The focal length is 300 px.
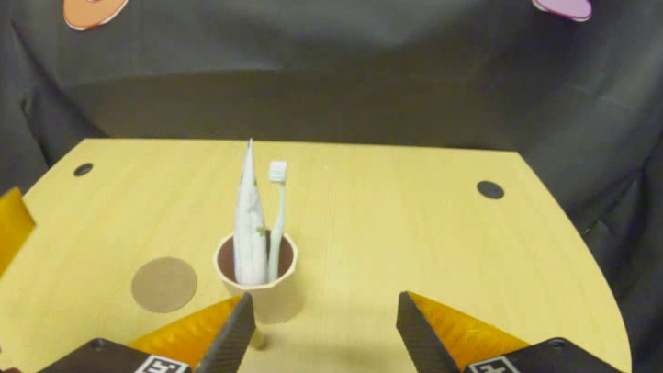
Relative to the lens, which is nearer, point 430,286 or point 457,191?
point 430,286

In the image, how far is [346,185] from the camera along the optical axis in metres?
0.489

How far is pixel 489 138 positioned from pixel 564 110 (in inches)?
7.39

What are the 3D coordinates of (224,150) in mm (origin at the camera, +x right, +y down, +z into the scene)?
(-220, -82, 571)

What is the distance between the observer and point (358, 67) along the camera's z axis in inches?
17.81

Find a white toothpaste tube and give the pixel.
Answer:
(247, 219)

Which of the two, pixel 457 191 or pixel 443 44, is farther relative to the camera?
pixel 457 191

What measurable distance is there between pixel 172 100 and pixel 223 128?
5.24 inches

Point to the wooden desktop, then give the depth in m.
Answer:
(383, 237), 0.394 m

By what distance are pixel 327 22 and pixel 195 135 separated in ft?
1.272

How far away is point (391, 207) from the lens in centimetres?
44.5

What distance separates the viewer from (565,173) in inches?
21.18

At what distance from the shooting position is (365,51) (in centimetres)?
43.0

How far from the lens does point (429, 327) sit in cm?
10.7

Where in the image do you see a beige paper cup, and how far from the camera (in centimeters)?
(265, 292), 22.5 centimeters

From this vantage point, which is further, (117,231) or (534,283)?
(117,231)

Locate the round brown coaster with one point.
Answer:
[163, 284]

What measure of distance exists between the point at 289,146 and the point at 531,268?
19.65 inches

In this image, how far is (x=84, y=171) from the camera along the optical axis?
1.604 ft

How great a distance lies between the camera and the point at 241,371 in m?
0.231

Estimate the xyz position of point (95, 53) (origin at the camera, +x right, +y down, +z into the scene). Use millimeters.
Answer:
(-524, -322, 422)
